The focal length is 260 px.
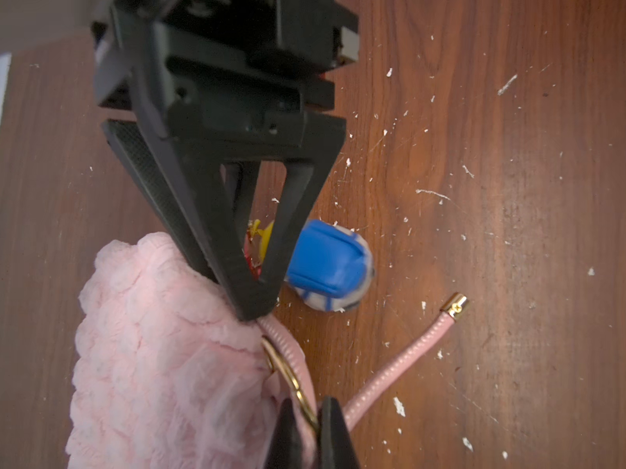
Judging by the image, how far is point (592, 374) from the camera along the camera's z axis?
0.17 meters

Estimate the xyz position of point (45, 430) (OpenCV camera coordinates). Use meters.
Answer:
(-0.294, 0.201, 0.276)

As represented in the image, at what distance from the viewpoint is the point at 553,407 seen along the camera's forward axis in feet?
0.55

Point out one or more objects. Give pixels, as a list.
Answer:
- pink rope strap [395, 362]

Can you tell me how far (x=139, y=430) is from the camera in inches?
4.20

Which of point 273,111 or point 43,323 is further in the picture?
point 43,323

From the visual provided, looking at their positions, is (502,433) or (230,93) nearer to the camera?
(230,93)

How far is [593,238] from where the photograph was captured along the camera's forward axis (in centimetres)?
17.3

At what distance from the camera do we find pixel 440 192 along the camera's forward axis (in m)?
0.20

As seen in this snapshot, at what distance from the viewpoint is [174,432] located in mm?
100

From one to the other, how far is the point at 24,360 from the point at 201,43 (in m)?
0.44

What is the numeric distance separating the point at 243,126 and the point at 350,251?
105 mm

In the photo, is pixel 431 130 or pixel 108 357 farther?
pixel 431 130

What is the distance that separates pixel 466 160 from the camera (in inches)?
7.85

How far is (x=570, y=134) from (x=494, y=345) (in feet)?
0.48

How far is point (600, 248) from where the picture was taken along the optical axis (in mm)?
172

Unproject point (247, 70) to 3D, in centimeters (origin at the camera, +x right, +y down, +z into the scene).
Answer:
(-1.9, -4.5, 7.8)

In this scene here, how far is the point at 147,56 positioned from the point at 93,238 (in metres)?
0.33
